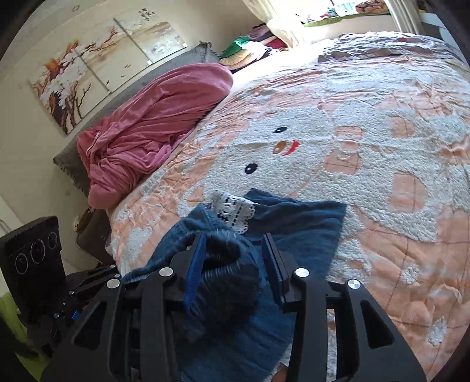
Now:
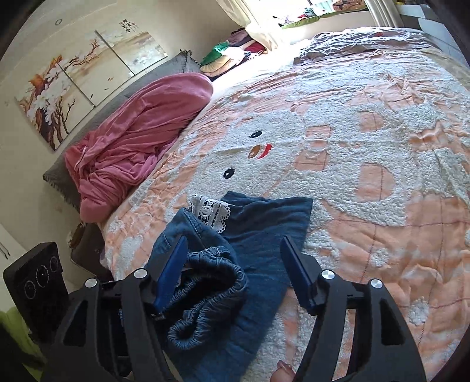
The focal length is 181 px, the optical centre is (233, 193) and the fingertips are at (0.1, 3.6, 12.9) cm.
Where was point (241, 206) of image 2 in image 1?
[267, 206]
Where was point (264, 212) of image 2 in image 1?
[293, 215]
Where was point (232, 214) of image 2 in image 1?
[256, 214]
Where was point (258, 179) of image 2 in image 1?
[284, 177]
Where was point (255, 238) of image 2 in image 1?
[281, 243]
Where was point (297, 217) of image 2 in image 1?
[329, 224]
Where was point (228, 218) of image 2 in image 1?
[251, 218]
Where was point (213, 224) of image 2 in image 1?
[234, 224]
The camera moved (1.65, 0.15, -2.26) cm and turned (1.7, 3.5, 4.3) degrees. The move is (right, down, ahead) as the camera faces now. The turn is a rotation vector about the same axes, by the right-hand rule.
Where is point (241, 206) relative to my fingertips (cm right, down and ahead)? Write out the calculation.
Match in image 1: (267, 206)
Lens distortion: small
Corrected for the turn = (267, 206) rotated by (-1.7, -3.5, -4.3) degrees = (257, 209)
Disparity in x = 257 − 241 = 16 px
Pixels from centre = 257 − 233 = 24 px
Depth = (focal length × move right − pixels from centre × move ahead) ÷ disparity = (181 × 1.65 − 24 × (-2.26)) ÷ 16 = (298.65 − (-54.24)) ÷ 16 = 352.89 ÷ 16 = 22.1 cm
Right of the camera = (x − centre x) × depth ÷ focal length = (241 − 233) × 22.1 ÷ 181 = 1.0 cm
Down from the camera = (y − centre y) × depth ÷ focal length = (206 − 193) × 22.1 ÷ 181 = 1.6 cm
From the fingertips = (right, down, depth) − fingertips = (1.0, 1.6, 22.1) − (0.1, 3.6, 12.9) = (0.9, -2.0, 9.2) cm
Between the fingers? no
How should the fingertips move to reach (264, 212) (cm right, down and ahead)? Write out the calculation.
Match in image 1: (293, 215)
Lens distortion: too large to triangulate
Estimated depth ≈ 19.2 cm
Right of the camera = (x − centre x) × depth ÷ focal length = (264 − 233) × 19.2 ÷ 181 = 3.3 cm
Down from the camera = (y − centre y) × depth ÷ focal length = (212 − 193) × 19.2 ÷ 181 = 2.0 cm
From the fingertips = (right, down, depth) − fingertips = (3.3, 2.0, 19.2) − (0.1, 3.6, 12.9) = (3.2, -1.6, 6.3) cm
Between the fingers? no
